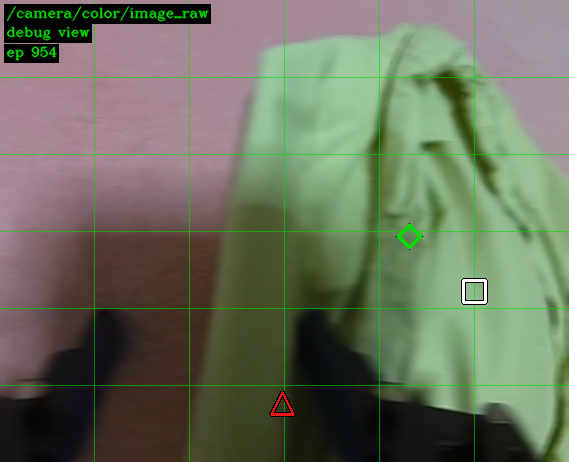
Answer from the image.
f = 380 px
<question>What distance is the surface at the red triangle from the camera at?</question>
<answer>About 0.100 m</answer>
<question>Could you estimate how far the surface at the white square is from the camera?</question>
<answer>About 0.140 m</answer>
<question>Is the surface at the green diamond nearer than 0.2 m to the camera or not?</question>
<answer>Yes</answer>
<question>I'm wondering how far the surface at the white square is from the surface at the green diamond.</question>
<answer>About 0.041 m</answer>
